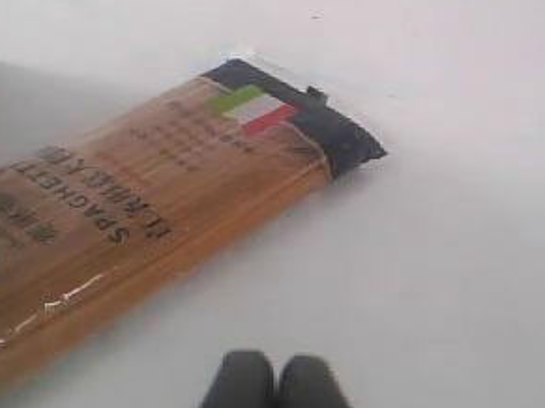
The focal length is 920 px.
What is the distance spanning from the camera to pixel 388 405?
0.319 m

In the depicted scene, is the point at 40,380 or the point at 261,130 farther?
the point at 261,130

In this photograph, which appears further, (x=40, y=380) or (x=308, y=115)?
(x=308, y=115)

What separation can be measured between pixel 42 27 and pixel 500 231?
25.6 centimetres

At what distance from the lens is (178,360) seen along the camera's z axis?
0.321m

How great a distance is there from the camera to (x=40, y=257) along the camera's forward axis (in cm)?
31.2

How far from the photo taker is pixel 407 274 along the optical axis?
0.371 m

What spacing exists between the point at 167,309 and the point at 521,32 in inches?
12.39

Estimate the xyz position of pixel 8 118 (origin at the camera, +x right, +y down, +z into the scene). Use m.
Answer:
(-0.119, -0.038, 0.415)

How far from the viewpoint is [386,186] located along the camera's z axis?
1.360 feet

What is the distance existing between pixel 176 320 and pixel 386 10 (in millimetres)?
286

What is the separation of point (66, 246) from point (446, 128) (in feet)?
0.712

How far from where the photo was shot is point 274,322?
341 millimetres

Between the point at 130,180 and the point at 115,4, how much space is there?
194mm

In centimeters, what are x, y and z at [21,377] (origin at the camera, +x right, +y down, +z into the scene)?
(-7.9, 5.4, 29.2)

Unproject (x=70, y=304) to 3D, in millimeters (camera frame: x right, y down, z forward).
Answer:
(-66, 33, 304)

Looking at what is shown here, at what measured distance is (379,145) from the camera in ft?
1.358

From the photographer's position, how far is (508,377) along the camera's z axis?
0.336 metres

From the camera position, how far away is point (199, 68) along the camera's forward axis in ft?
1.542
